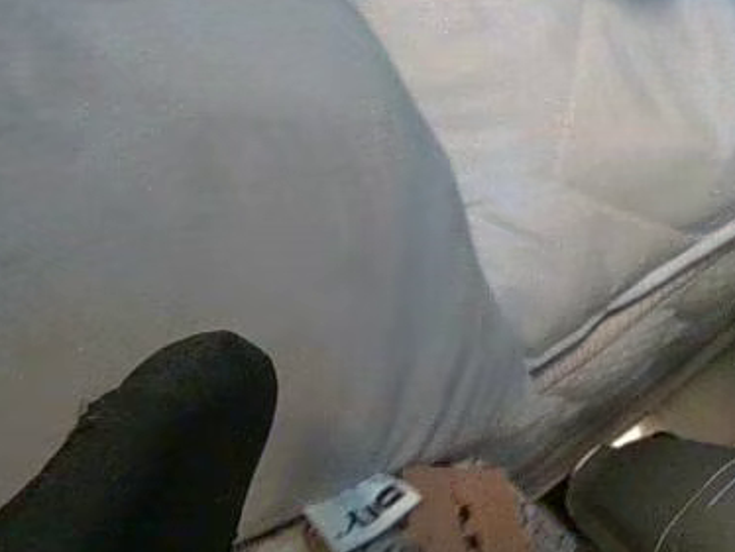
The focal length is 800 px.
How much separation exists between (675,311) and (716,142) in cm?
10.5

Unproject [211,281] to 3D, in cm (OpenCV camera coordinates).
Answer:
(-3.1, 0.2, 16.5)

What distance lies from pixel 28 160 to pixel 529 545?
184 millimetres

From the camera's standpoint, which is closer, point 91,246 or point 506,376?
point 91,246

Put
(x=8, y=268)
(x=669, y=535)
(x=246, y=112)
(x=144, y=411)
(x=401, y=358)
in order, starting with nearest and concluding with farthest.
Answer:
(x=144, y=411), (x=8, y=268), (x=246, y=112), (x=401, y=358), (x=669, y=535)

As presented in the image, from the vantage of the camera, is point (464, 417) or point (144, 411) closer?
point (144, 411)

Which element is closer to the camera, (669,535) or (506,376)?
(506,376)

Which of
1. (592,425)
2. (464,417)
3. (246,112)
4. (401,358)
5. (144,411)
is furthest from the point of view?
(592,425)

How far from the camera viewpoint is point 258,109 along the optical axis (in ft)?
0.581

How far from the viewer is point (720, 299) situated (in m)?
0.415

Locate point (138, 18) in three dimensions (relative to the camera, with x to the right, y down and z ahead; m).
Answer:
(-0.045, -0.051, 0.169)

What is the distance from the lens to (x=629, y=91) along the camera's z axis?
31.7 centimetres

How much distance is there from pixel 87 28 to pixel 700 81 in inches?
9.71

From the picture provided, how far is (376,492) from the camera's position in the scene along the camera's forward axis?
0.726 ft

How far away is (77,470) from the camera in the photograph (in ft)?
0.233

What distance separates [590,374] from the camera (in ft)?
1.281

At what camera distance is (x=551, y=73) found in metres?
0.317

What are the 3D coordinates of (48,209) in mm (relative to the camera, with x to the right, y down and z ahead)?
(-55, -11, 147)

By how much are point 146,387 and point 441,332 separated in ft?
0.455

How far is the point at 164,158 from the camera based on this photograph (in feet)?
0.525

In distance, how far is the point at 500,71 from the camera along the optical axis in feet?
1.047

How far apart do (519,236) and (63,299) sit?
20.9 centimetres

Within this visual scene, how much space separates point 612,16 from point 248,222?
21.2 cm
